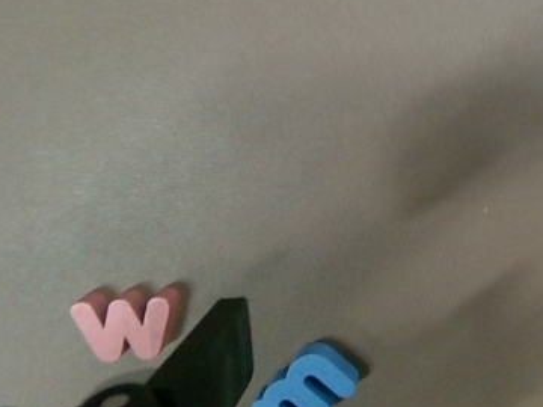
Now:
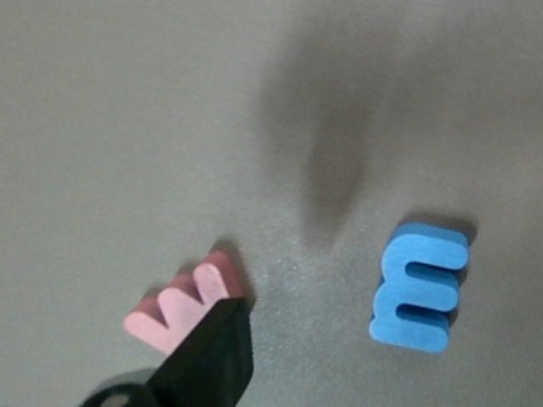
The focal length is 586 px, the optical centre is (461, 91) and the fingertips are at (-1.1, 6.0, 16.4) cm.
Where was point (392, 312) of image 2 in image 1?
[277, 402]
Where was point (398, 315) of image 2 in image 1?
out of view
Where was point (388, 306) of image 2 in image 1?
[276, 396]
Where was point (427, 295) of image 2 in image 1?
[308, 403]
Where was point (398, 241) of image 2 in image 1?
[311, 357]
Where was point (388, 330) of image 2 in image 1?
out of view
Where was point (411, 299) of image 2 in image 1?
[295, 400]
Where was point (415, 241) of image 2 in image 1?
[322, 363]
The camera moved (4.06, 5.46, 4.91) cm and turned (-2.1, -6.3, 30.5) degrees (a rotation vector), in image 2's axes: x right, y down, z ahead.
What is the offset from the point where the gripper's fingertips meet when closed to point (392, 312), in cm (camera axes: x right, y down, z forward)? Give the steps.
Same point in image 1: (277, 402)
Lens distortion: small
Without the rotation = (277, 402) rotated by (2.1, 6.3, -30.5) degrees = (516, 404)
Shift in x = 516 - 392 = 124 px
Pixels from centre = 516 - 461 = 55 px
Depth = (focal length * move right - pixels from centre * move ahead) / shift = (586 * 4.06 - 55 * 4.91) / 124 = (2379.16 - 270.05) / 124 = 2109.11 / 124 = 17.0 cm
Right of the camera = (x - centre x) * depth / focal length = (392 - 461) * 17.0 / 586 = -2.0 cm
Down from the camera = (y - centre y) * depth / focal length = (312 - 91) * 17.0 / 586 = 6.4 cm
From the fingertips = (right, down, depth) - fingertips = (-2.0, 6.4, 17.0) - (-1.1, 6.0, 16.4) = (-0.9, 0.4, 0.6) cm
Would the fingertips close on that exact spot? maybe
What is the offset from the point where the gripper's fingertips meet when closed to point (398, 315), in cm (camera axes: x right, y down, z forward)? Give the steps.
Same point in image 1: out of view, so can't triangulate
Depth by eye ~ 17.2 cm
Right of the camera = (x - centre x) * depth / focal length = (398 - 461) * 17.2 / 586 = -1.8 cm
Down from the camera = (y - centre y) * depth / focal length = (315 - 91) * 17.2 / 586 = 6.6 cm
From the fingertips = (right, down, depth) - fingertips = (-1.8, 6.6, 17.2) - (-1.1, 6.0, 16.4) = (-0.7, 0.6, 0.8) cm
Would the fingertips close on that exact spot? maybe
